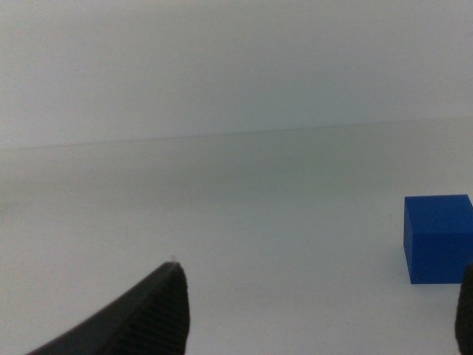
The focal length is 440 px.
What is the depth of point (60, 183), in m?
0.559
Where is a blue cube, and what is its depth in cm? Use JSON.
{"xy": [442, 240], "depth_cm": 32.6}
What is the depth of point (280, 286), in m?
0.362
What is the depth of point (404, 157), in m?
0.541
